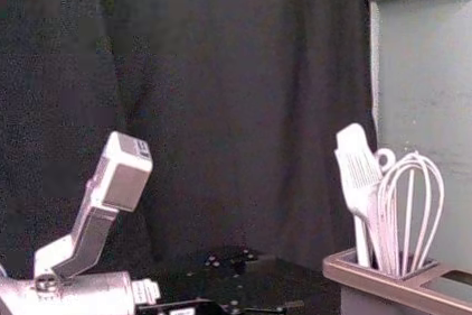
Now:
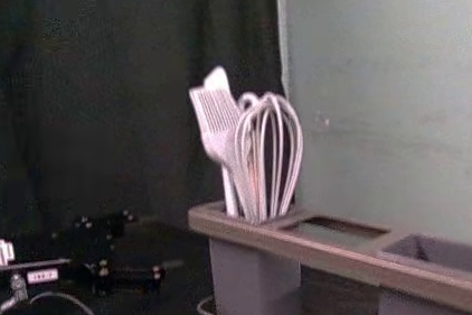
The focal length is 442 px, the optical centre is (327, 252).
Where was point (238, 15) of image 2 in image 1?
[333, 51]
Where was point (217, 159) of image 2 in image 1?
[355, 211]
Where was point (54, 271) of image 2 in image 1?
[191, 310]
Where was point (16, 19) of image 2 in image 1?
[142, 67]
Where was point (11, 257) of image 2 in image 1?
[157, 296]
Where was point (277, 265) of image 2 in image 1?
out of view
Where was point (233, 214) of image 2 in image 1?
[366, 265]
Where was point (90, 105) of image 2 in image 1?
[197, 140]
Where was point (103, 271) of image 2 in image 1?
[235, 311]
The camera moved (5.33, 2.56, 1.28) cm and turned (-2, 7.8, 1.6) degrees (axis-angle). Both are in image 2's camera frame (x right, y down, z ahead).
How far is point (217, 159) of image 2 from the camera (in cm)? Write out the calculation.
Match in image 1: (355, 211)
Lens distortion: small
With the camera's turn undone = (355, 211) rotated by (2, -7.8, -1.6) degrees = (293, 195)
Disparity in x = 293 - 217 = 76 px
Pixels from centre = 293 - 327 = -34 px
Depth = (focal length * move right - pixels from centre * move ahead) / disparity = (442 * 5.33 - (-34) * 1.28) / 76 = (2355.86 - (-43.52)) / 76 = 2399.38 / 76 = 31.6 cm
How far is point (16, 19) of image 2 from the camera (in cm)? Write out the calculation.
Match in image 1: (142, 67)
Lens distortion: small
With the camera's turn undone = (142, 67) rotated by (2, -7.8, -1.6) degrees = (57, 41)
Disparity in x = 57 - 16 = 41 px
Pixels from centre = 57 - 327 = -270 px
Depth = (focal length * move right - pixels from centre * move ahead) / disparity = (442 * 5.33 - (-270) * 1.28) / 41 = (2355.86 - (-345.6)) / 41 = 2701.46 / 41 = 65.9 cm
